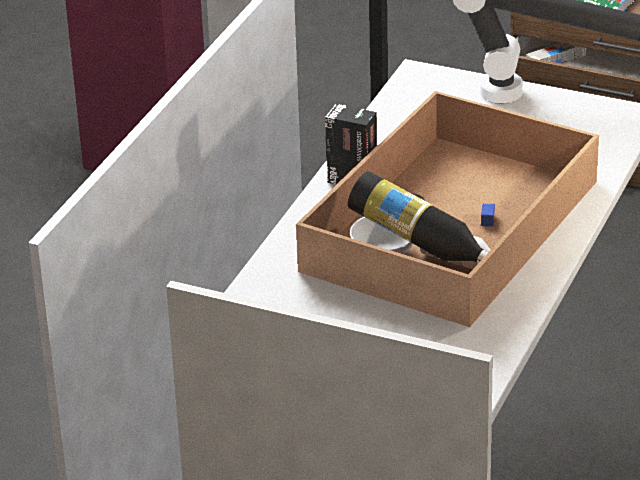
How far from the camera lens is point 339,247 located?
4.445 m

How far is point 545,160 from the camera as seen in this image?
482.2 cm

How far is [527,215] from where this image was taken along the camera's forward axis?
4.480 meters

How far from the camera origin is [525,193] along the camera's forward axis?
4.755m

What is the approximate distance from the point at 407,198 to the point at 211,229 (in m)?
0.779

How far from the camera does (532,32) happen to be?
630.9cm

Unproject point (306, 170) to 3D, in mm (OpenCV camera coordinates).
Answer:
(-39, -202, 6405)

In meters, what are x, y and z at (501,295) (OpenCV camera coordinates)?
(0.368, 0.112, 4.456)

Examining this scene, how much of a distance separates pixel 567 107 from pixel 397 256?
0.861 m

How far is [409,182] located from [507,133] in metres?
0.245

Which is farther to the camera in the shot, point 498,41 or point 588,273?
point 588,273

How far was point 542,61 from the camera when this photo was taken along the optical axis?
6.224 meters

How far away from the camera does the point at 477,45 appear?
6.979 meters

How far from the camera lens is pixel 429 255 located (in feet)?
14.934

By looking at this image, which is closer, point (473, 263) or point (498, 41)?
point (473, 263)

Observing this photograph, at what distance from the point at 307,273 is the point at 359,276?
129mm

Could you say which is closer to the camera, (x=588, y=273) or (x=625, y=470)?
(x=625, y=470)

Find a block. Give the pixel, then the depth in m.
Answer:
(487, 214), 4.639 m
